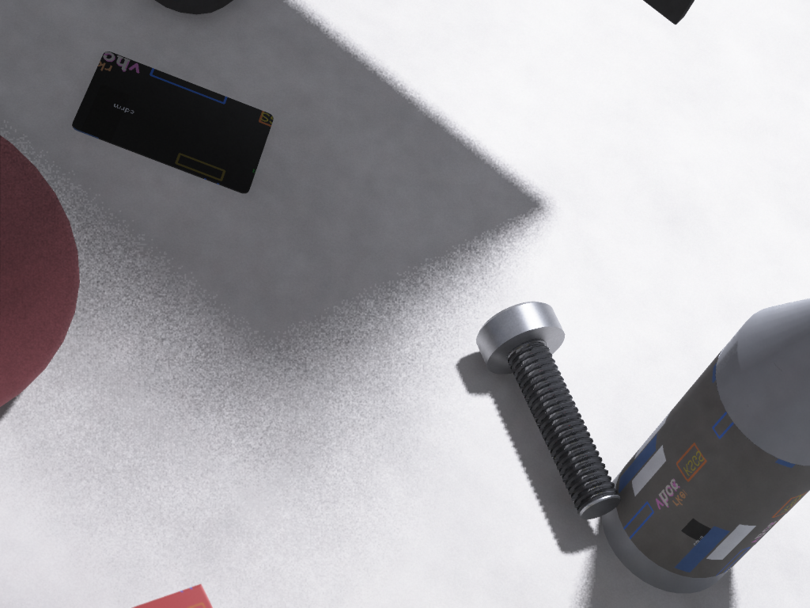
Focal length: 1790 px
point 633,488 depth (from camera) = 760 millimeters.
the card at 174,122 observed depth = 837 millimeters.
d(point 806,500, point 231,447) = 275 millimeters.
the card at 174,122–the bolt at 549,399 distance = 220 millimeters.
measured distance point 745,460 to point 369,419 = 167 millimeters.
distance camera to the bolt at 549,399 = 781 millimeters.
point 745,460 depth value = 699 millimeters.
